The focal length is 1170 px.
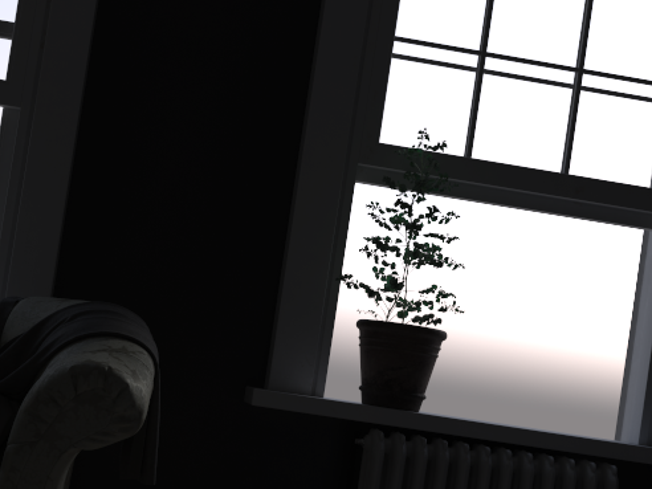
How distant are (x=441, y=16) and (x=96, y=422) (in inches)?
105

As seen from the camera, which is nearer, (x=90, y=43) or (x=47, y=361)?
(x=47, y=361)

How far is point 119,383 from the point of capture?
3.16m

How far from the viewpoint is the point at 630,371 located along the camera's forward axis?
5.50m

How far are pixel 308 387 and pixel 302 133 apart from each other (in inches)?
42.3

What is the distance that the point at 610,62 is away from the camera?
5222 mm

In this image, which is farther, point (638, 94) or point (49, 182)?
point (638, 94)

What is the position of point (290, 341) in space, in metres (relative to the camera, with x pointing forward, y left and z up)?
(4.83, 0.14, -0.40)

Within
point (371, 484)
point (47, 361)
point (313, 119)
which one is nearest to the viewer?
point (47, 361)

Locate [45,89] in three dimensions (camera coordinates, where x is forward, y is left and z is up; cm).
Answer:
(475, 114, 63)

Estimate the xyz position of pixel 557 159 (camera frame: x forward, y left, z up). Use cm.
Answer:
(515, -98, 36)

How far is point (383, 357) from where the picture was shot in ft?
15.5

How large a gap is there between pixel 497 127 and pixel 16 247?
2.08 m

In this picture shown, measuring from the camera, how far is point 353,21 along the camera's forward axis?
16.4 feet

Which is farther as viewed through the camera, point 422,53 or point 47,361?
point 422,53

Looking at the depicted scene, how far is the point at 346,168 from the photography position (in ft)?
16.3

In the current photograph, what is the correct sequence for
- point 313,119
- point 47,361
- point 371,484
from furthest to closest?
point 313,119 → point 371,484 → point 47,361

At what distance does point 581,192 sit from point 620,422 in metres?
1.13

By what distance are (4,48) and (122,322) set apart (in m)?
1.68

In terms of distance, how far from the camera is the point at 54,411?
3150 millimetres

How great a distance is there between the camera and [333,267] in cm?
492

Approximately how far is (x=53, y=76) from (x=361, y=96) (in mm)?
1274

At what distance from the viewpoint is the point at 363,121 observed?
197 inches
